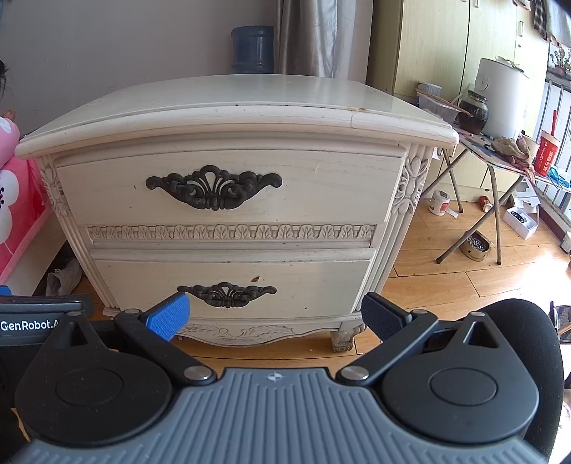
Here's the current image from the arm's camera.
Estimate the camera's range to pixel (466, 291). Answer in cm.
~77.0 cm
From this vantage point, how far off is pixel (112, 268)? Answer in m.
~0.391 m
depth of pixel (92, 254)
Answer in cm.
~37.1 cm
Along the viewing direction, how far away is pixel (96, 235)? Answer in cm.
~34.7 cm
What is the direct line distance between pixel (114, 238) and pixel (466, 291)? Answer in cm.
~104.1 cm
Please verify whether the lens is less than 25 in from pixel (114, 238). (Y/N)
Y
